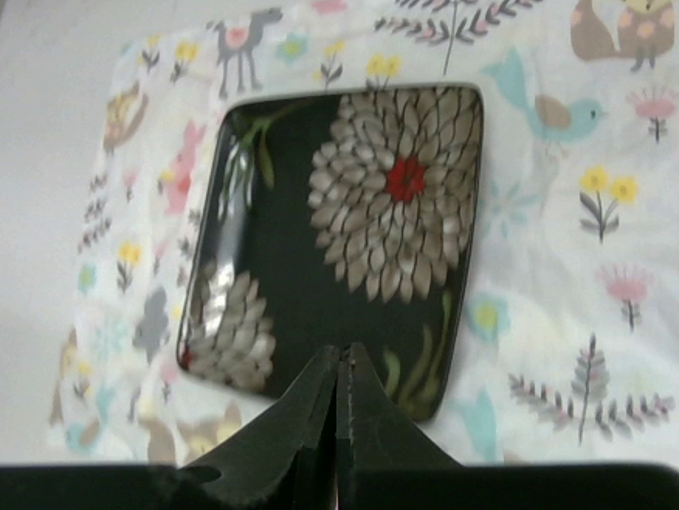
<question>Estimate the camera's range to the point at <211, 318>. Roughly is fine. Reply in plain English.</question>
<answer>Depth: 408 millimeters.</answer>
<question>Could you estimate how far the point at <434, 371> is from the camera? Roughly is fine. Reply in plain English.</question>
<answer>About 311 millimeters.</answer>
<question>How much distance separates the camera from the point at <664, 203>? Roughly is fine. Reply in plain English.</question>
<answer>Estimated at 288 millimeters.</answer>
